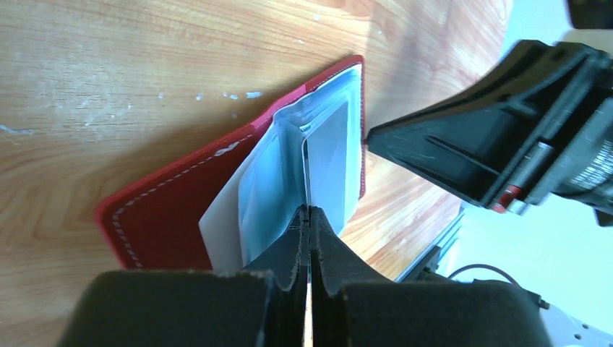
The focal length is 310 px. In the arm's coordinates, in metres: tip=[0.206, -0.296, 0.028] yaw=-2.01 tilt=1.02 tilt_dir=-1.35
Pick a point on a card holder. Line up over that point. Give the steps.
Card holder: pixel (147, 216)
Spot straight below the gripper: (273, 200)
Gap right in the picture ≈ -0.067 m
Gap up in the picture ≈ 0.020 m (measured parallel to the ground, though from here the point appears below the landing spot)
Picture right, in the arm's axes = (cos(yaw), sin(yaw)) = (cos(-2.01), sin(-2.01)) = (-0.425, -0.905)
Picture up, in the arm's axes = (-sin(yaw), cos(yaw)) = (0.905, -0.425)
Move = gap right × picture right + gap up × picture up = -0.067 × (-0.425, -0.905) + 0.020 × (0.905, -0.425) = (0.047, 0.052) m
Goal = tip + move = (0.206, -0.296) + (0.047, 0.052) = (0.253, -0.244) m
Distance to move = √(0.047² + 0.052²) = 0.070 m
Lined up to begin with (within 0.02 m)? 0.070 ≥ 0.02, so no
